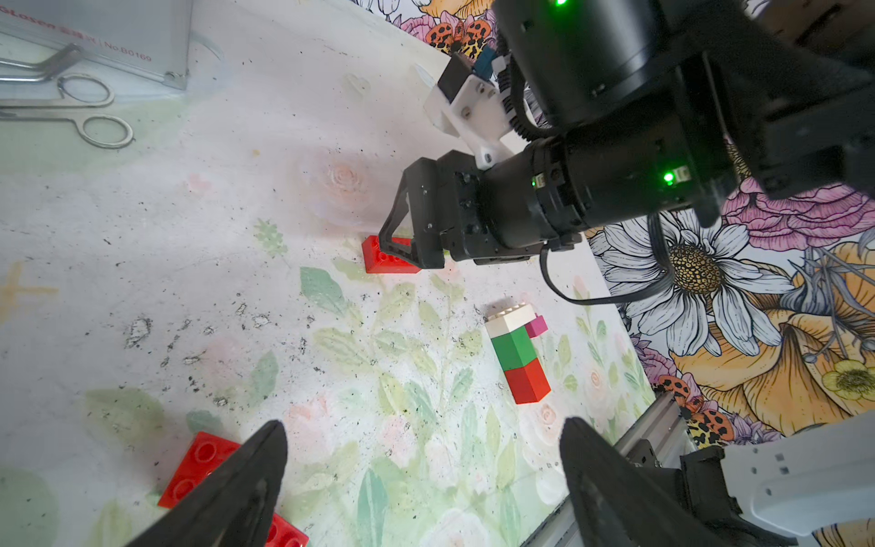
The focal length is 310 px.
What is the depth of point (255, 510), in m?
0.081
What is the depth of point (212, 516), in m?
0.063
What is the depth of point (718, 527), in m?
0.336
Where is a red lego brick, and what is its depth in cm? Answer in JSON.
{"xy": [527, 380], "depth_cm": 35.3}
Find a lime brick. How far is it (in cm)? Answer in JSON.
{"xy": [515, 350], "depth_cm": 36.0}
